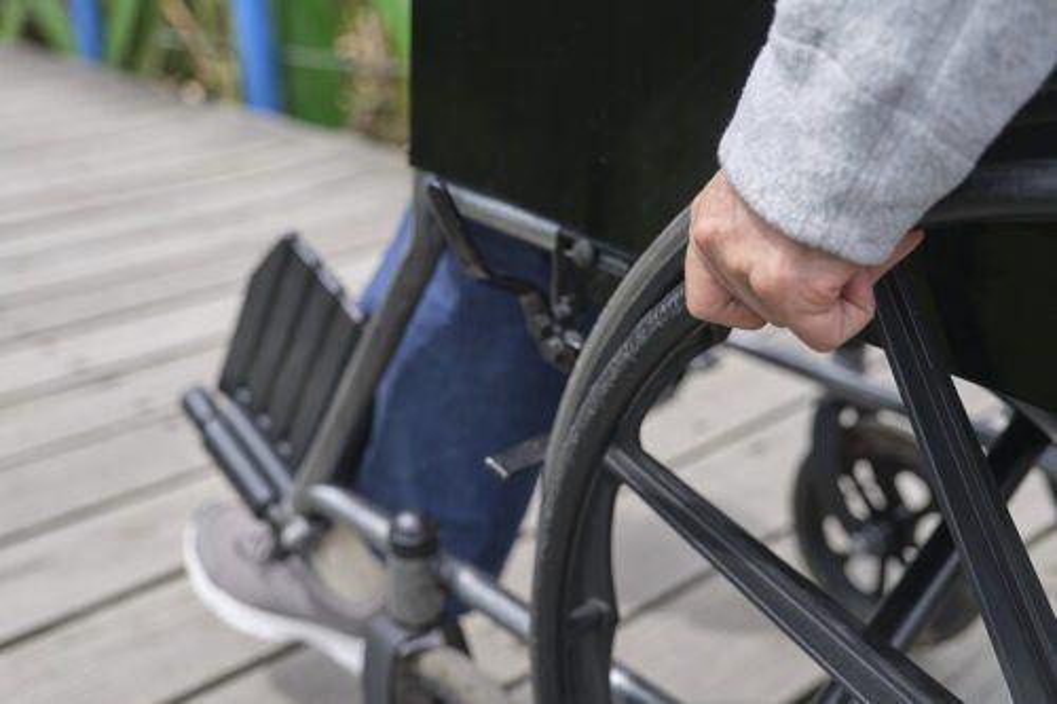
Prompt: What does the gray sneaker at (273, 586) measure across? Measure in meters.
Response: I'd say 0.095 meters.

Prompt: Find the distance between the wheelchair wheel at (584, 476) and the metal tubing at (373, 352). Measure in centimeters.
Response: Estimated: 39.4 centimeters.

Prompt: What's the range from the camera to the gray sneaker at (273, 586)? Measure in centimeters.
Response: Roughly 229.7 centimeters from the viewpoint.

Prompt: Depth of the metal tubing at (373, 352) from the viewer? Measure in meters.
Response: About 1.987 meters from the camera.

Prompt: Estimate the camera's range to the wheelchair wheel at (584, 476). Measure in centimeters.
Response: Looks like 165.2 centimeters.

